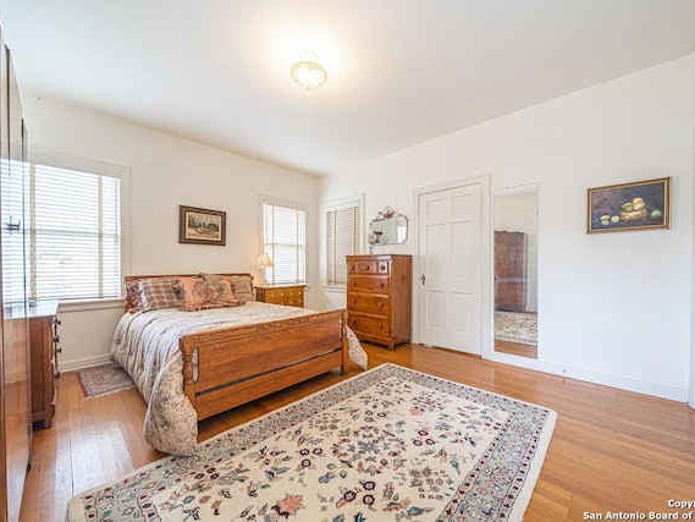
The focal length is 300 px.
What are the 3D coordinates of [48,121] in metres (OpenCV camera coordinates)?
(-2.99, -1.39, 3.13)

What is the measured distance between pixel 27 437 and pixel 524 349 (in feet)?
12.8

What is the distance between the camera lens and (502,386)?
8.78ft

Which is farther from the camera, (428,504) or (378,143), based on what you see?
(378,143)

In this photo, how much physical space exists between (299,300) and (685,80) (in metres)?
4.79

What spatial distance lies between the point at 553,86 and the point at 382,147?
6.75 feet

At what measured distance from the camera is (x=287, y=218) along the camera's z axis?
522 cm

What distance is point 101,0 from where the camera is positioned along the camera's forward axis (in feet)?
6.33

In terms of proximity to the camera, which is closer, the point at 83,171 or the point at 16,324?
the point at 16,324

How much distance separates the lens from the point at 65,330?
10.6 ft

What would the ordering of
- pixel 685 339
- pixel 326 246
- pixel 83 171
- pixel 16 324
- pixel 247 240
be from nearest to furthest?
pixel 16 324 < pixel 685 339 < pixel 83 171 < pixel 247 240 < pixel 326 246

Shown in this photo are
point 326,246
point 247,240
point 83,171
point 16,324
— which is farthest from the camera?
point 326,246

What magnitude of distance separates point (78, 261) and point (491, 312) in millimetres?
4587

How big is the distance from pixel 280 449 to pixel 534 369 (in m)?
2.67

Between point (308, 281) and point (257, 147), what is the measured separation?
2.40 m

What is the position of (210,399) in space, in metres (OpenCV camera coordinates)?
(-0.92, 0.94, 2.07)

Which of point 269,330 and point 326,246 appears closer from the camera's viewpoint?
point 269,330

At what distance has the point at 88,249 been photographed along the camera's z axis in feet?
11.1

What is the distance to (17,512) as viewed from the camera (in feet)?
3.93

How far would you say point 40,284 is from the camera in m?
3.09

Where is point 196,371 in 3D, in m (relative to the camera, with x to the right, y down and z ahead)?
(-0.99, 0.72, 2.01)

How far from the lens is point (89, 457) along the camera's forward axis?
5.95ft

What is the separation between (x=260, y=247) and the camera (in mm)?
4796
